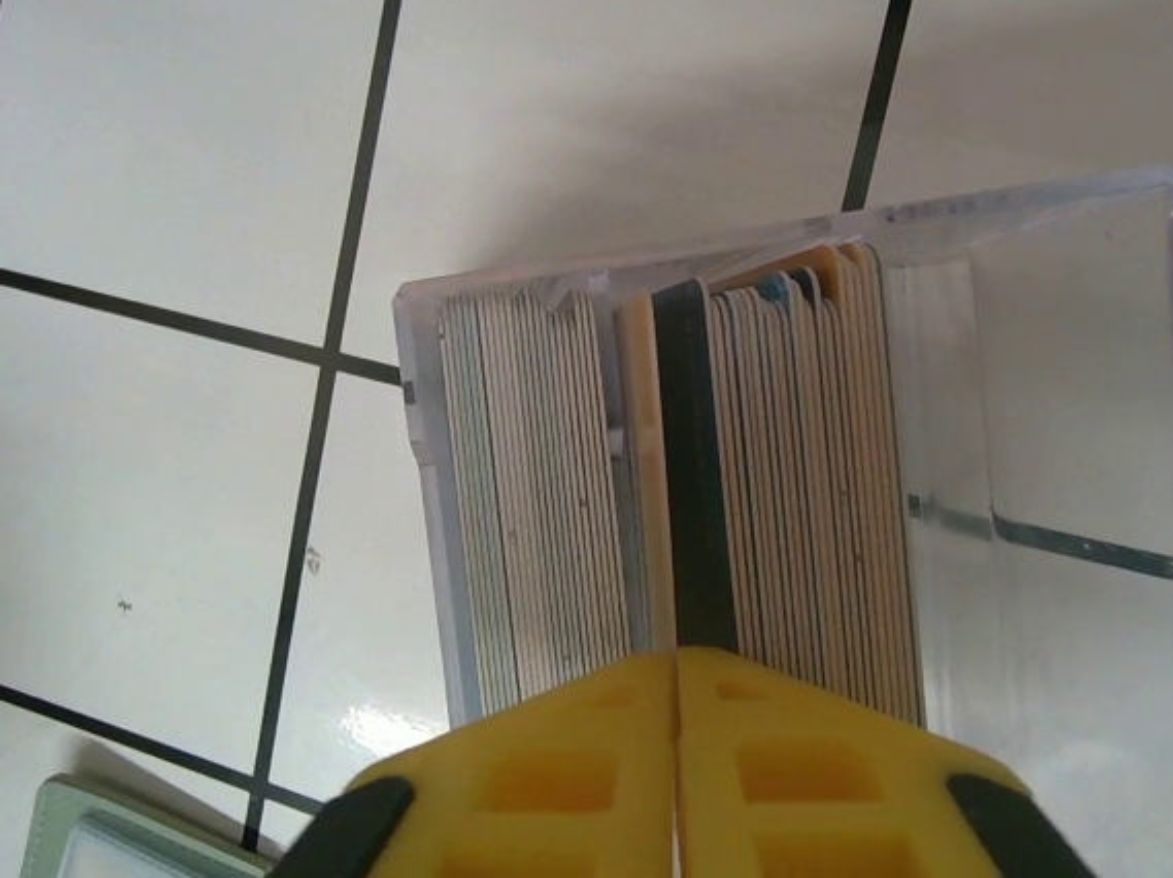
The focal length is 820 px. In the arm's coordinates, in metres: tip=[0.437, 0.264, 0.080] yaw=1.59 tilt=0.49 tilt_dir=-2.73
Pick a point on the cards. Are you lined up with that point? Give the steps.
Cards: at (794, 487)
Spot straight below the gripper: (743, 565)
Offset right in the image ≈ 0.013 m
Offset up in the image ≈ 0.024 m
Image right, in the arm's axes = (cos(yaw), sin(yaw)) = (cos(1.59), sin(1.59)) = (-0.019, 1.000)
Image up, in the arm's axes = (-sin(yaw), cos(yaw)) = (-1.000, -0.019)
Move = offset right · image right + offset up · image up = 0.013 · (-0.019, 1.000) + 0.024 · (-1.000, -0.019) = (-0.024, 0.013) m
Goal = tip + move = (0.437, 0.264) + (-0.024, 0.013) = (0.413, 0.277) m
Length of the move = √((-0.024)² + 0.013²) = 0.027 m
Lined up (within 0.02 m)? 0.027 ≥ 0.02, so no
